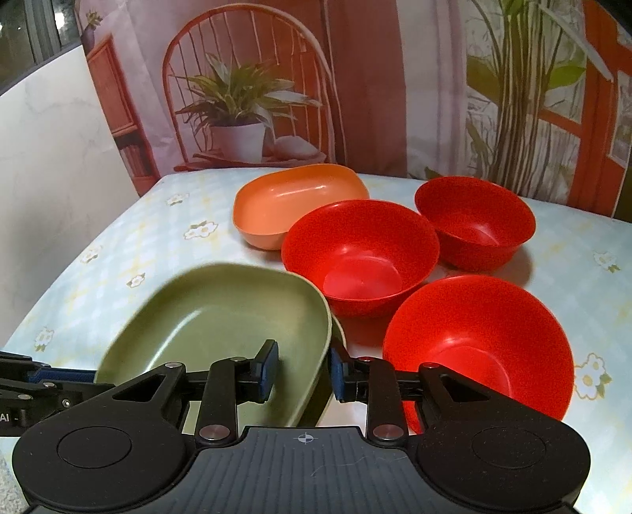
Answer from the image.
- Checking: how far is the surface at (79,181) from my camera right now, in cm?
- Roughly 79.8 cm from the viewpoint.
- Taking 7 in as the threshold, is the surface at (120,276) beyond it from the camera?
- Yes.
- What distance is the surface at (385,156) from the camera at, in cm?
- Approximately 46.0 cm.
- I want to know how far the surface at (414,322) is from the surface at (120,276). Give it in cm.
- ~34.1 cm
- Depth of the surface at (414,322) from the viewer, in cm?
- Approximately 17.1 cm.
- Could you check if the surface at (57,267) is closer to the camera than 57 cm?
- No.
